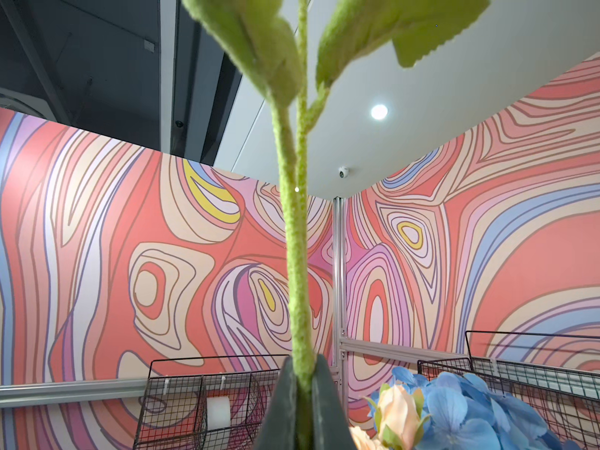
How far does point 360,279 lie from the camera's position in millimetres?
844

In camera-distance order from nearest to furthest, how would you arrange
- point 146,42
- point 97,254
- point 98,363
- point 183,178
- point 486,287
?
point 486,287 → point 98,363 → point 97,254 → point 183,178 → point 146,42

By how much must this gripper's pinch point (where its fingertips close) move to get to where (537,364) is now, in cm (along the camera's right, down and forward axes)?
(40.4, 17.2, 32.7)

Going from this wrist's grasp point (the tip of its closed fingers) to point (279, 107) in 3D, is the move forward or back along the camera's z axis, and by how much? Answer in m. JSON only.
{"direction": "back", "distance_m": 0.026}

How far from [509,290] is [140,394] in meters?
0.804

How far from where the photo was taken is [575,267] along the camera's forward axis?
40.6 centimetres

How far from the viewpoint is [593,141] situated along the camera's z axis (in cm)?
42.2

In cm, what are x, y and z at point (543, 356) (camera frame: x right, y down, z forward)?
(41.2, 20.8, 41.7)

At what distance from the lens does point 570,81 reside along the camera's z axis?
0.471 metres

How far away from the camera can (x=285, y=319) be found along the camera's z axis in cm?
79.0

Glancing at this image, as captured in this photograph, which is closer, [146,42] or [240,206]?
[240,206]

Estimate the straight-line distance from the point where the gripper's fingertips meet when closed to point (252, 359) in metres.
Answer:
0.694

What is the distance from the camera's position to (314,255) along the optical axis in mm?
900

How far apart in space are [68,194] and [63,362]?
35.7 cm

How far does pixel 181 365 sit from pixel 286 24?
74.2 cm

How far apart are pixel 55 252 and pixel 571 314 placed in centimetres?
101.3

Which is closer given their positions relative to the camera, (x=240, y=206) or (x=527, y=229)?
(x=527, y=229)

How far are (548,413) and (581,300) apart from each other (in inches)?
7.01

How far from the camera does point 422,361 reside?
1.841 feet

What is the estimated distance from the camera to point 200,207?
757mm

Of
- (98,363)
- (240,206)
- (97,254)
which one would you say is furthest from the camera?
(240,206)

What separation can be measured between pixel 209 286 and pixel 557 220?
783 millimetres

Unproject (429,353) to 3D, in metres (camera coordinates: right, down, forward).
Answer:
(0.294, 0.273, 0.565)

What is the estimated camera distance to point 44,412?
50.8 centimetres

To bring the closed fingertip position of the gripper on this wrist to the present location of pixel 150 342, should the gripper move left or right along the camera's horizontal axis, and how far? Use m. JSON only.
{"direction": "left", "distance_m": 0.363}

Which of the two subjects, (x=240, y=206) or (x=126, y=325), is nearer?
(x=126, y=325)

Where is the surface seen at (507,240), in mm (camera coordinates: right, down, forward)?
(419, 30, 499)
